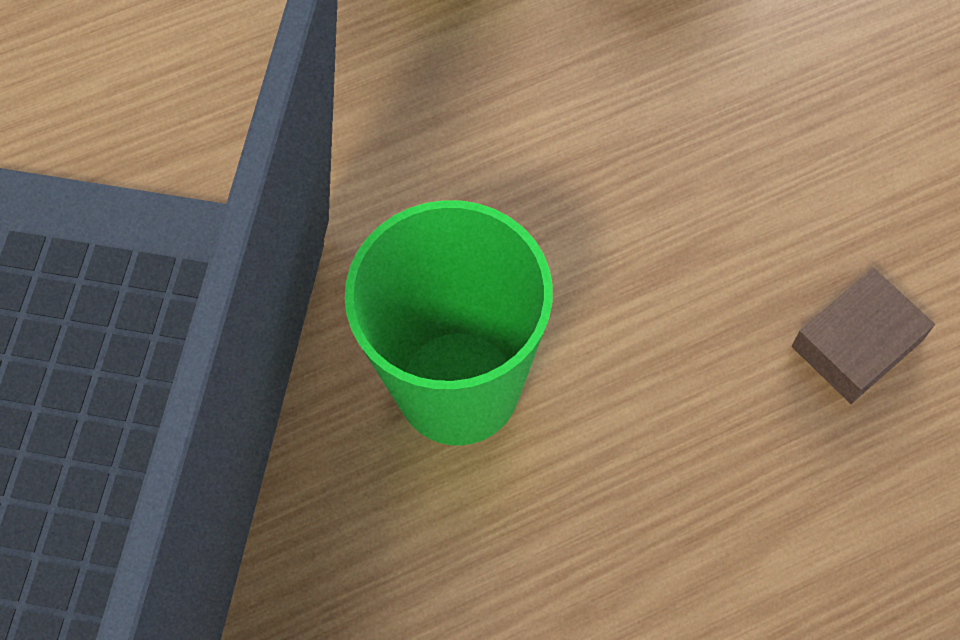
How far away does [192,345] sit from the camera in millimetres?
324

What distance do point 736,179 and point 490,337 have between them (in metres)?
0.132

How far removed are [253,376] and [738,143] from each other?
0.267m

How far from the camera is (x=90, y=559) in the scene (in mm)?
500

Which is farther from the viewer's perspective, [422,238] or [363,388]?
[363,388]

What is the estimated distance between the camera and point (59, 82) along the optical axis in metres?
0.602

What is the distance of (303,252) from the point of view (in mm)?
484

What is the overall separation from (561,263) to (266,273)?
19.6cm

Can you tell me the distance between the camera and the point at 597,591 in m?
0.504

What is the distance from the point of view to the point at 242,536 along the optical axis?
19.42 inches

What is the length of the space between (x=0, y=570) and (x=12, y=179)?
0.562ft

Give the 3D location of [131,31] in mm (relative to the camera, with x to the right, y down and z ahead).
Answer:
(-162, -134, 613)

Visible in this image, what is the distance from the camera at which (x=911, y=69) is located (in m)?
0.595

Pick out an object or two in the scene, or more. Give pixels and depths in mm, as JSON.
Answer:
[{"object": "block", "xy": [862, 335], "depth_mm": 526}]

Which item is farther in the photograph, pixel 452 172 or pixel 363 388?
pixel 452 172

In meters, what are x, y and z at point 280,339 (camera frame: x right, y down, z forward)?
(-0.071, 0.007, 0.472)

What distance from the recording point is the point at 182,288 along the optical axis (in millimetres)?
545

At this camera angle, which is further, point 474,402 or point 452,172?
point 452,172
